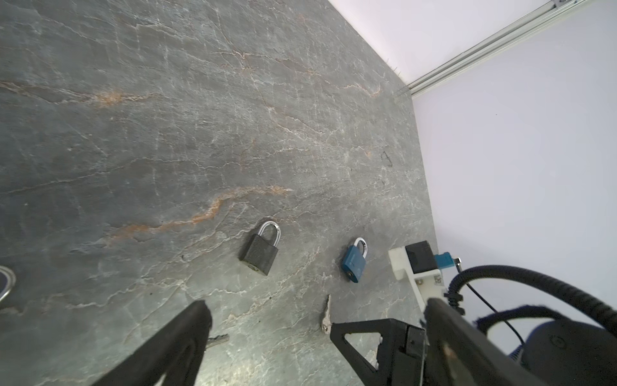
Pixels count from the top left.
Query: If someone looked at this image through the back of the sheet, on which side of the small black padlock at (258, 258) would they see the blue padlock at (354, 261), left or right?
(A) right (B) left
Result: B
Query: From the camera's view, is it untrue that the blue padlock at (354, 261) is not to the left of the small black padlock at (258, 258)?
(A) no (B) yes
Result: A
Query: A time-of-flight sensor at the camera times light round trips. Which gives the longer round trip: the blue padlock at (354, 261) or the small black padlock at (258, 258)?
(A) the blue padlock (B) the small black padlock
Result: A
Query: Does the blue padlock at (354, 261) fall short of being as far from the camera as the small black padlock at (258, 258)?
(A) no (B) yes
Result: A
